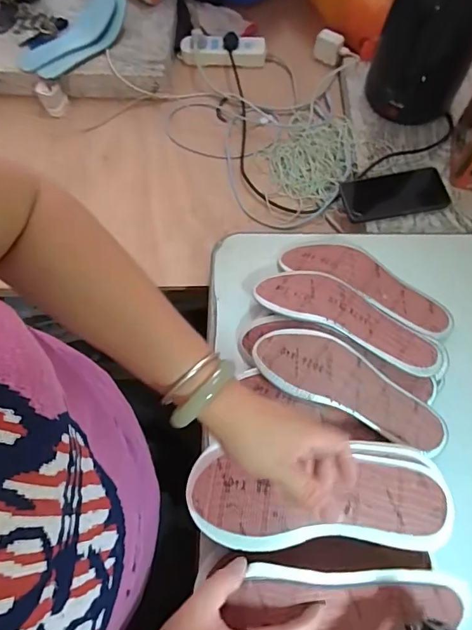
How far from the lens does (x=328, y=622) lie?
14.69 inches

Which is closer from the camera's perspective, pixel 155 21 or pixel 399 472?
pixel 399 472

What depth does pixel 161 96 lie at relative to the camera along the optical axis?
2.717 feet

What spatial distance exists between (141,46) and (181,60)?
0.083 m

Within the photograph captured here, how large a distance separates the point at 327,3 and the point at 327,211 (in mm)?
443

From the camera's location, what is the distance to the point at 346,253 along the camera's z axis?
60.8 centimetres

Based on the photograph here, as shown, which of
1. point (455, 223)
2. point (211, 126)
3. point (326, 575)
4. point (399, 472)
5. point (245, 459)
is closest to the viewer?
point (245, 459)

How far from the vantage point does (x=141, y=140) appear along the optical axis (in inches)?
31.60

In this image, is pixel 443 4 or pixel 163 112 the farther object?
pixel 163 112

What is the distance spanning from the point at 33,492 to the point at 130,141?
73.6cm

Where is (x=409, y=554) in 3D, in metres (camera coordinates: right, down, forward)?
(0.167, 0.230, 0.414)

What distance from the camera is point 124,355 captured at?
0.349 m

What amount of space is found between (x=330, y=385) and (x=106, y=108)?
0.683 meters

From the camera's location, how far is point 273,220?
72.9 centimetres

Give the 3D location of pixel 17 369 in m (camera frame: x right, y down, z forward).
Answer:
(-0.095, 0.024, 0.189)

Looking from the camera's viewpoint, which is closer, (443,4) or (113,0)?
(443,4)

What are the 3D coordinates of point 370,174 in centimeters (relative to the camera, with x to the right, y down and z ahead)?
(22.5, -23.3, 71.4)

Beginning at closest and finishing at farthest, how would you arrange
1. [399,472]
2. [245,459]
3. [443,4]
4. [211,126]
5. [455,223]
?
[245,459] < [399,472] < [443,4] < [455,223] < [211,126]

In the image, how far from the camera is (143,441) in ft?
1.486

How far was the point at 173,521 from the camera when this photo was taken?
497 millimetres

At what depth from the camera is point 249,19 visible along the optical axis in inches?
36.67

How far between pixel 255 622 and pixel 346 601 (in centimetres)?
8.2

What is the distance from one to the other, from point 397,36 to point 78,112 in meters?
0.580
